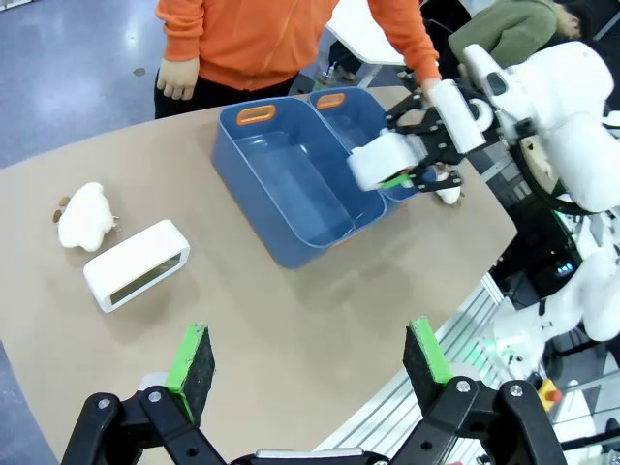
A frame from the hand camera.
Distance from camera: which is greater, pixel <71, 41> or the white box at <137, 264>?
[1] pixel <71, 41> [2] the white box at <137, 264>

1

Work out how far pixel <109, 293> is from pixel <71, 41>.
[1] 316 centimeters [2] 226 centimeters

2

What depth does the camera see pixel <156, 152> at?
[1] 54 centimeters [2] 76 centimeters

1

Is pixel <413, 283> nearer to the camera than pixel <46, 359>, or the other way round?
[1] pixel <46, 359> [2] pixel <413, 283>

1

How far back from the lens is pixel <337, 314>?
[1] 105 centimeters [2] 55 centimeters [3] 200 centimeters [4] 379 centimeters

2

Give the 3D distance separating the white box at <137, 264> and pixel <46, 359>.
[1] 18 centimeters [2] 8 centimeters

1

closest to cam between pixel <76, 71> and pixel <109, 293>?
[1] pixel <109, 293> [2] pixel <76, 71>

1

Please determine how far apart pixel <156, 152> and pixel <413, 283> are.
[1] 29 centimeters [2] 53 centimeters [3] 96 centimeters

2

